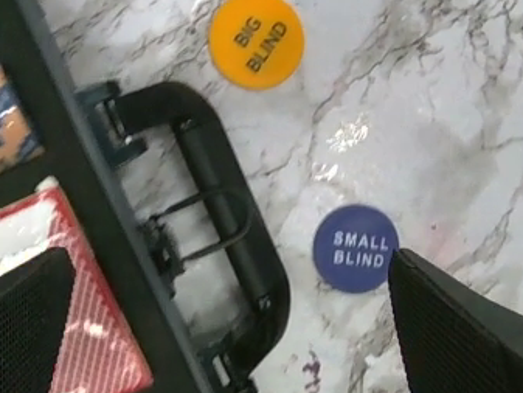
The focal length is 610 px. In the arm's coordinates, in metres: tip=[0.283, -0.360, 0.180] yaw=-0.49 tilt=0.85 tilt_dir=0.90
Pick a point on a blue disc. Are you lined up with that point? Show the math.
Blue disc: at (356, 239)
Where the gripper would land if lowered straight down: (182, 213)
Gap right in the picture: about 0.094 m
Gap up in the picture: about -0.018 m
Picture right, in the arm's axes = (cos(yaw), sin(yaw)) = (cos(-0.49), sin(-0.49)) = (0.882, -0.471)
Picture up, in the arm's axes = (-sin(yaw), cos(yaw)) = (0.471, 0.882)
Move = gap right * picture right + gap up * picture up = 0.094 * (0.882, -0.471) + (-0.018) * (0.471, 0.882) = (0.074, -0.060) m
New position = tip + move = (0.283, -0.360) + (0.074, -0.060) = (0.357, -0.420) m
Distance to move = sqrt(0.074^2 + (-0.060)^2) = 0.095 m
Lined up (within 0.02 m)? 0.095 >= 0.02, so no
